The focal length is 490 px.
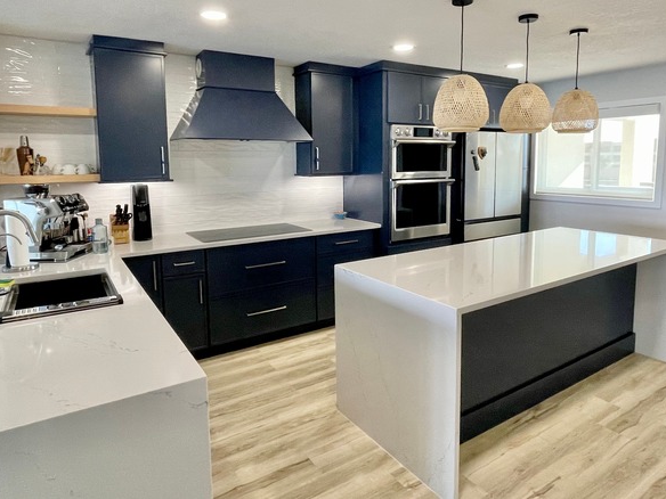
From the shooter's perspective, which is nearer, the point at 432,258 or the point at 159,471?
the point at 159,471

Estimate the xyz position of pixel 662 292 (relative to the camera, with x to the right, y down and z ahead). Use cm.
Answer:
(229, 30, 335)

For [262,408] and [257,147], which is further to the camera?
[257,147]

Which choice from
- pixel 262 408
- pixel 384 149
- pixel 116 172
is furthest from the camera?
pixel 384 149

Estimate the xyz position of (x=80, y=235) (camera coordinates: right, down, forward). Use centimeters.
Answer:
(-162, -9, 323)

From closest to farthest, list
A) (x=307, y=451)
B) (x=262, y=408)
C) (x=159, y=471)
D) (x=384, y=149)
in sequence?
1. (x=159, y=471)
2. (x=307, y=451)
3. (x=262, y=408)
4. (x=384, y=149)

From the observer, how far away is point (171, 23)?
3011 millimetres

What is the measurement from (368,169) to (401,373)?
248 cm

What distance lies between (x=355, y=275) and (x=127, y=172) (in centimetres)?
199

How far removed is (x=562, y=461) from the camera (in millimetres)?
2301

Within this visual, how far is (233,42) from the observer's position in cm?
346

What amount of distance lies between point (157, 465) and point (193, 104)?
3060 mm

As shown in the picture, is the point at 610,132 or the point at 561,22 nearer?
the point at 561,22

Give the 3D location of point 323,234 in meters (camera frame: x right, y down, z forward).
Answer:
(-0.08, -0.12, 4.01)

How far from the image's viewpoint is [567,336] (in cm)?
302

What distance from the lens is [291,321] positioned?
398 cm

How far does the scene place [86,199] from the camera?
365 centimetres

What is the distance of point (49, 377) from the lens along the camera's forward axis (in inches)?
50.7

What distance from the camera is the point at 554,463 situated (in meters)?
2.29

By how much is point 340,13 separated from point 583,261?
6.42 ft

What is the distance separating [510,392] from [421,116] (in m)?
2.61

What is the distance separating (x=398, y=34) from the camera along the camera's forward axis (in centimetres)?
329

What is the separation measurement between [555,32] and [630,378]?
91.7 inches
